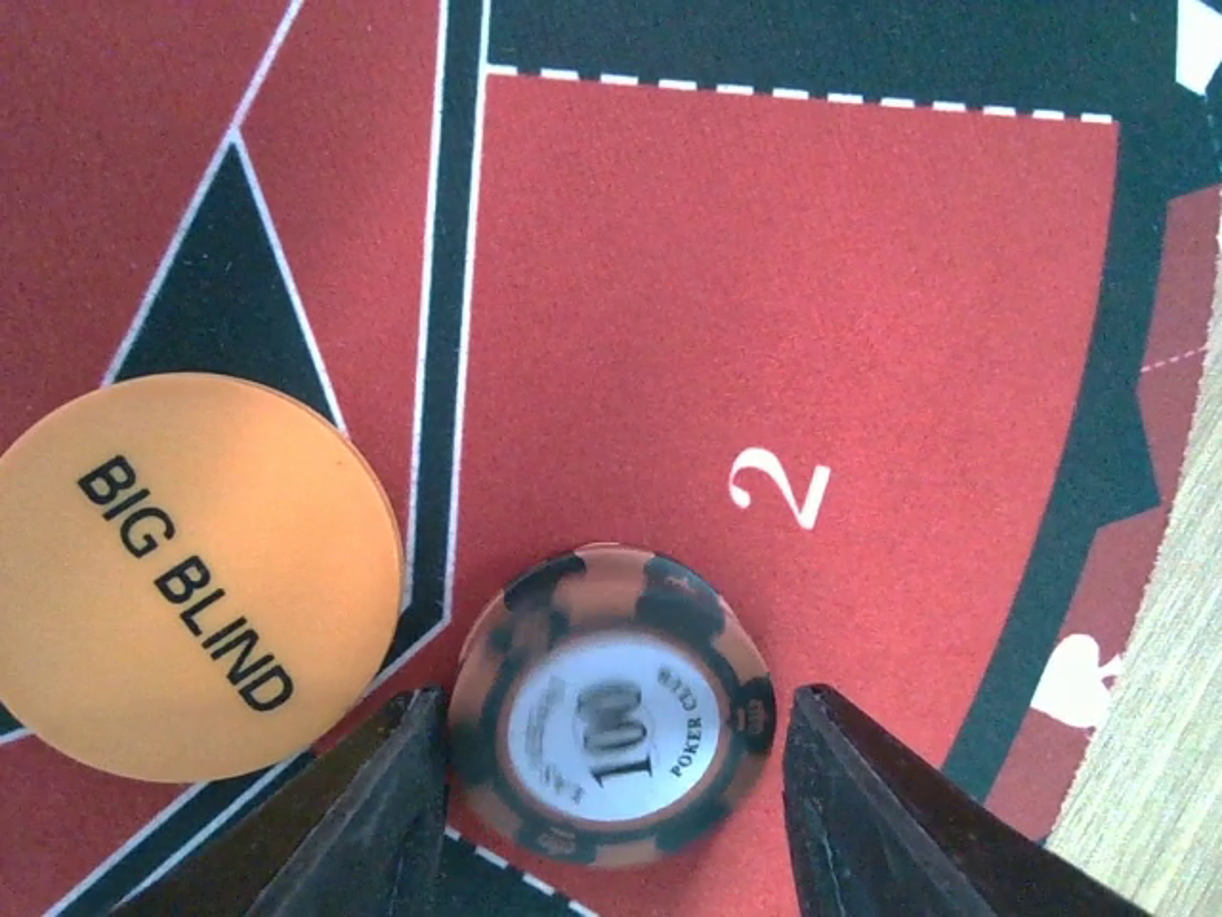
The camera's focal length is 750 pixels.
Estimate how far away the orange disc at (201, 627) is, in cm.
9.1
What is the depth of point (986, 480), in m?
0.11
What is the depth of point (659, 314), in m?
0.10
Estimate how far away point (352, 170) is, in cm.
9.0
